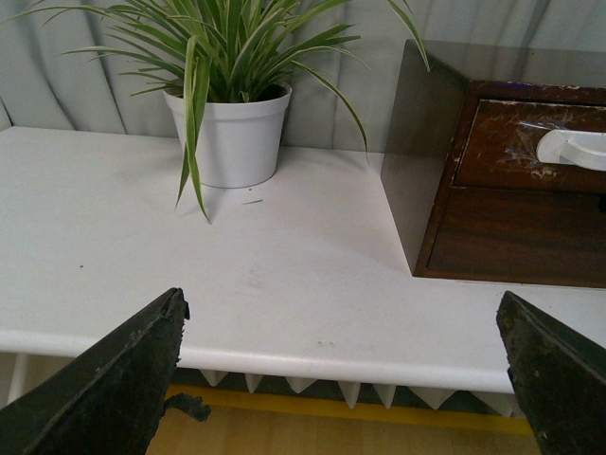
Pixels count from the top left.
find the forward offset of the plant pot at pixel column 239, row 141 from the fingertips along the gripper's axis
Measure in mm. No need to be exact. The plant pot is 426 mm ahead.
You're trying to reach the plant pot. Move left or right? The plant pot? left.
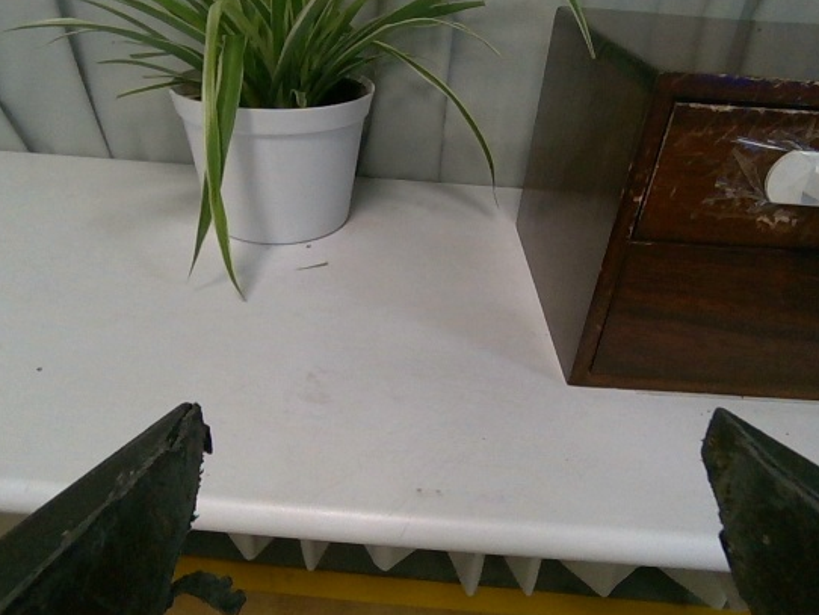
find the forward offset of the plant pot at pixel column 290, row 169 from the fingertips along the gripper's axis
Measure in mm. No need to be exact. The plant pot is 426 mm ahead.
You're trying to reach the plant pot. Move left or right? The plant pot? left.
